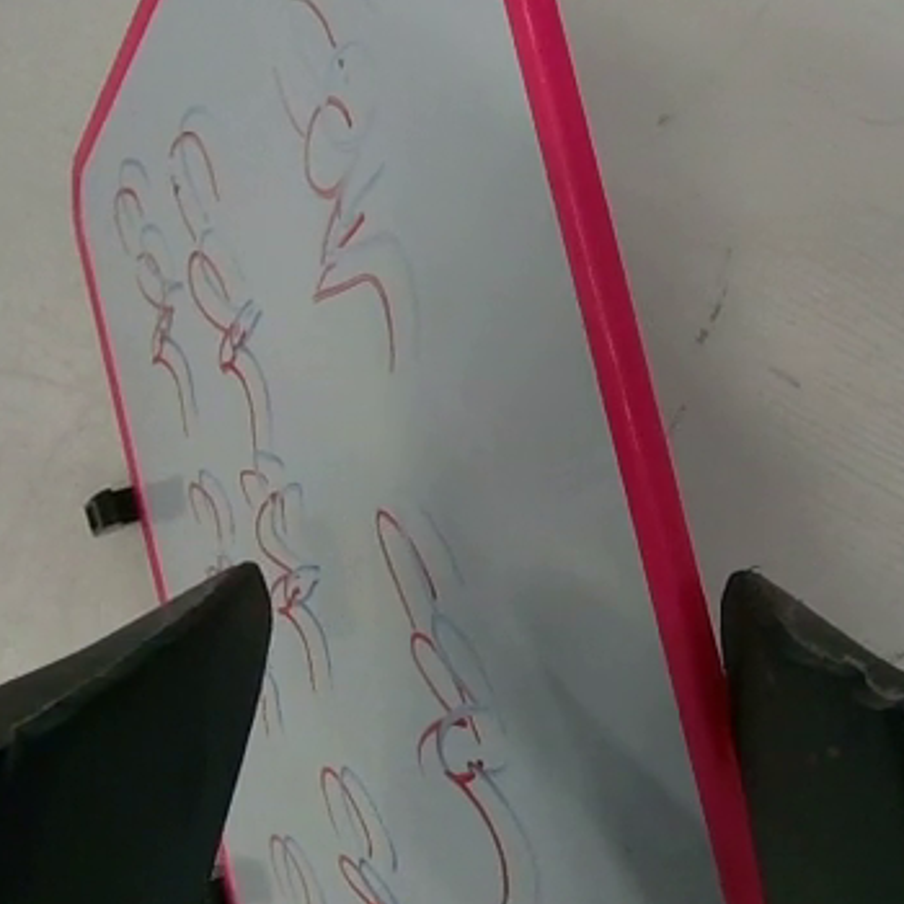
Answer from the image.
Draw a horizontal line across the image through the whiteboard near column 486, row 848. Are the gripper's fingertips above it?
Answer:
yes
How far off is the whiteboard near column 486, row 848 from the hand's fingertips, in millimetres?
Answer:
around 78 mm
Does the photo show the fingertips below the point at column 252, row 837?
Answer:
no
